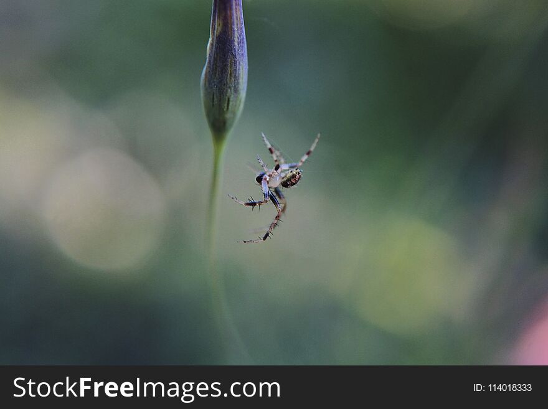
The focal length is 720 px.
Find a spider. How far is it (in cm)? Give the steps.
Location: (273, 184)
Edge pixels: (251, 241), (318, 134)
Size in the image = sqrt((318 - 251)**2 + (241 - 134)**2) = 126 px
Real size ~ 1.2 cm
Distance = focal length * real size / size in the image = 720 * 1.2 / 126 = 6.9 cm
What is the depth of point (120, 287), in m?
0.075
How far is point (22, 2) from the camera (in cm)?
8.7
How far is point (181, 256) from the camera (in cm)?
7.8
